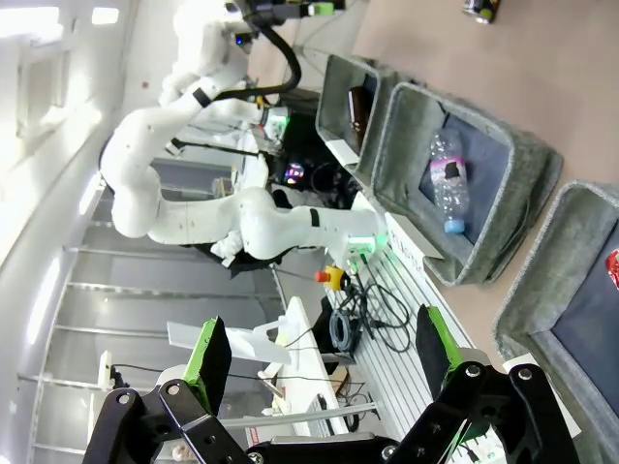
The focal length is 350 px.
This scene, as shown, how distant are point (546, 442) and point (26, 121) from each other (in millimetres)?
3064

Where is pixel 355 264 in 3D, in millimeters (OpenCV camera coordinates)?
(133, 96, 1023)

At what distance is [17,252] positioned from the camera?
2.114 m

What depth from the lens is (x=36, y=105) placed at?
208.4cm

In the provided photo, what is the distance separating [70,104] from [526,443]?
156.17 inches

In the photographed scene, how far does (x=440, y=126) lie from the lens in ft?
1.882

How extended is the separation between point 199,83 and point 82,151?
12.572 ft

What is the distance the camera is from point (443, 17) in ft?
1.925

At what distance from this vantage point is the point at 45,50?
1.984 m

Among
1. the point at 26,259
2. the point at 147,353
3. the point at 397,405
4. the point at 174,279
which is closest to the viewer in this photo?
the point at 397,405

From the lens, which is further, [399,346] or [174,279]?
[174,279]

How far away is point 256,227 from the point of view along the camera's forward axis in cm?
88.1

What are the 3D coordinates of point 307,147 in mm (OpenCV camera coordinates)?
(-12, -534, 2198)

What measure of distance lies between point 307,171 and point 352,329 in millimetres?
1863

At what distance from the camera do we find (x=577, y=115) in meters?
0.343

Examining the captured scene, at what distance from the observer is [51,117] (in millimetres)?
2449

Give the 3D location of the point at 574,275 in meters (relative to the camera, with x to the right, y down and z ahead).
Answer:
(0.310, 0.049, 0.328)

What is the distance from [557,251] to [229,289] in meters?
3.920

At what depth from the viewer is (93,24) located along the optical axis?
2905mm

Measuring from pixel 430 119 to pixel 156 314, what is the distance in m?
3.441

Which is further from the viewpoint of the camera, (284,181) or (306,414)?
(284,181)

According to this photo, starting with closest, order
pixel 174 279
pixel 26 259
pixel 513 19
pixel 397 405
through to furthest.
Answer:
pixel 513 19, pixel 397 405, pixel 26 259, pixel 174 279

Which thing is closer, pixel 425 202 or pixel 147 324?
pixel 425 202
